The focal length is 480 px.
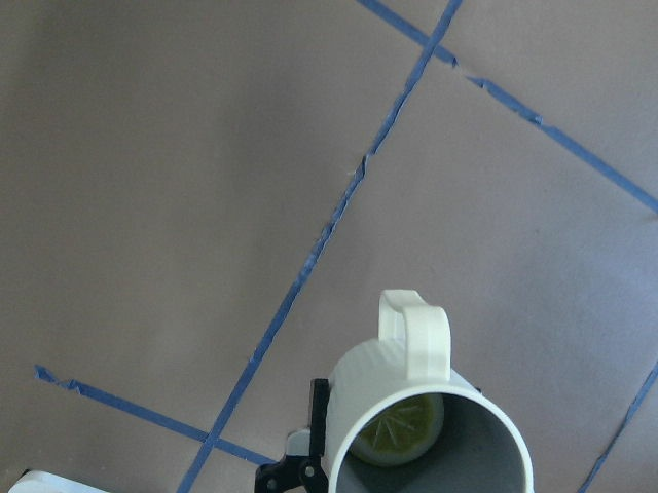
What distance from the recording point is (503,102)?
0.43 metres

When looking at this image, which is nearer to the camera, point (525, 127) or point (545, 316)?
point (525, 127)

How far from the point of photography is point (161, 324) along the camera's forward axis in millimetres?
408

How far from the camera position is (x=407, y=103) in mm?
416

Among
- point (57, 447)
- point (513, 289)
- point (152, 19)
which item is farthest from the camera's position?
point (513, 289)

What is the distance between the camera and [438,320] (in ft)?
0.65

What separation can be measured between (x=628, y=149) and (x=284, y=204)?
1.112 ft

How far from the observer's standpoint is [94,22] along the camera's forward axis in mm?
360

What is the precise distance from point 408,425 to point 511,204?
27.9 centimetres

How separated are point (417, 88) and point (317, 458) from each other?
322 mm

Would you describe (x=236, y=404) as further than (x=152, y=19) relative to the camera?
Yes

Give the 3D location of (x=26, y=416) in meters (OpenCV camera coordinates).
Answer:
(-0.255, 0.141, 0.399)

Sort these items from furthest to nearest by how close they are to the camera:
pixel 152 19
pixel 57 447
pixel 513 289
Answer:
pixel 513 289
pixel 57 447
pixel 152 19

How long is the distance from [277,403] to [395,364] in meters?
0.27

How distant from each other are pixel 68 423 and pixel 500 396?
40.3 centimetres

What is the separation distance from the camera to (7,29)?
350mm

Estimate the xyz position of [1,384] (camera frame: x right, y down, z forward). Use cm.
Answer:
(-27.0, 11.2, 39.2)

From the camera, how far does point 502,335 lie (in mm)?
473

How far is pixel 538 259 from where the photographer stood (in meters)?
0.47

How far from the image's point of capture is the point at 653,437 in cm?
53.2

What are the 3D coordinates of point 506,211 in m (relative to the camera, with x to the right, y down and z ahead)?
(0.166, -0.036, 0.450)

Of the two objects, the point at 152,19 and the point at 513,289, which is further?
the point at 513,289

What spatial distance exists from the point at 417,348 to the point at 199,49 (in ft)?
0.99
